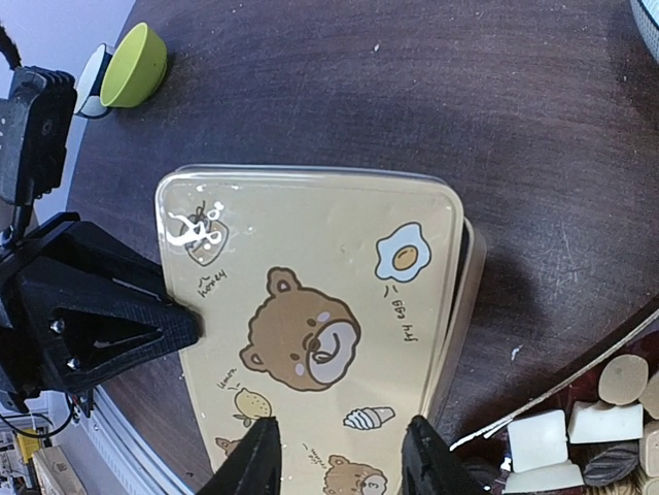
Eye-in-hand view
1. Which of the white chocolate cube at 539,440 or the bear-print lid could be slid right, as the camera sees it, without getting any closer to the other?
(a) the white chocolate cube
(b) the bear-print lid
a
2. Which side of the bear-print lid, left or right from the camera's view, can a gripper come in from sideways with no risk of bumping the white chocolate cube at 539,440?
(a) left
(b) right
a
